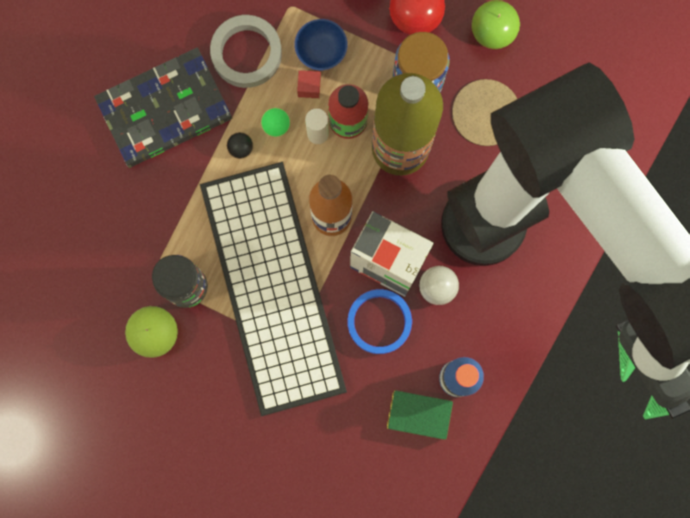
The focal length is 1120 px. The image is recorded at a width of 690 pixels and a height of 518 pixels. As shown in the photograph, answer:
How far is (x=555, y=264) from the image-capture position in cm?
167.0

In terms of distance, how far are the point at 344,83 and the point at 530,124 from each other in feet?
2.298

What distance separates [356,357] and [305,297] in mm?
117

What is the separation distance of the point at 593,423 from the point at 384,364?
98.9cm

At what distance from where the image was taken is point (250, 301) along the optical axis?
164.5 centimetres

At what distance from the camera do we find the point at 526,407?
2.485 m

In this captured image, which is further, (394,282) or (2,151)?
(2,151)

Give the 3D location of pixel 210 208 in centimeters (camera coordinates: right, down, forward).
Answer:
(-20.0, -7.5, 166.7)

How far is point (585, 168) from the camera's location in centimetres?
105.9

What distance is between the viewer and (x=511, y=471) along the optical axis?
246.6 centimetres

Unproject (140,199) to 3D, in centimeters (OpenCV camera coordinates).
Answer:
(-30.9, -8.9, 168.3)

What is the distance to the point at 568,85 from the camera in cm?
105.8

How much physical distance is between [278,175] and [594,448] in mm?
1168

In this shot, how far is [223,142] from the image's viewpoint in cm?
169.5

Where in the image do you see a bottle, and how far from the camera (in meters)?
(461, 377), 1.510 meters

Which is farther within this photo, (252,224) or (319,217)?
(252,224)

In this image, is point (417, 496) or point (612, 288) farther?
point (612, 288)

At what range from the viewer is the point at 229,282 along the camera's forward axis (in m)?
1.652
